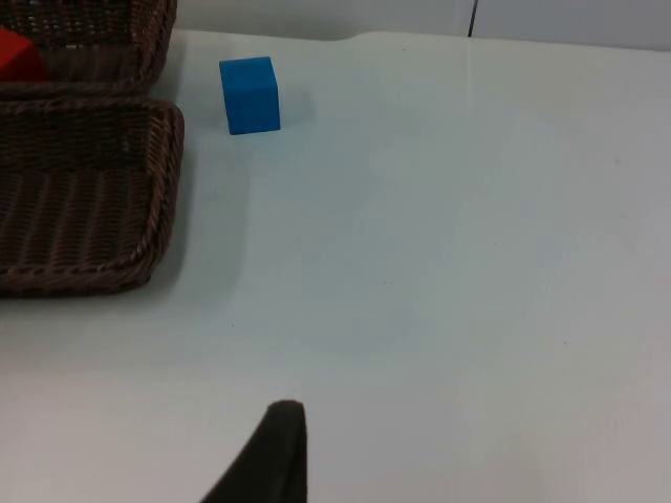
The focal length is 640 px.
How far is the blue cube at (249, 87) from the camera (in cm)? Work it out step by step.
Actual size: about 6.6 cm
Opposite edges: (246, 59), (255, 131)
Size in pixels = sqrt((255 - 246)^2 + (131 - 59)^2) = 73 px
Distance from the camera = focal length * actual size / size in pixels = 640 * 6.6 / 73 = 57.9 cm
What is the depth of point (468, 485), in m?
0.39
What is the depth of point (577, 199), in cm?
56.0
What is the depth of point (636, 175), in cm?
58.2
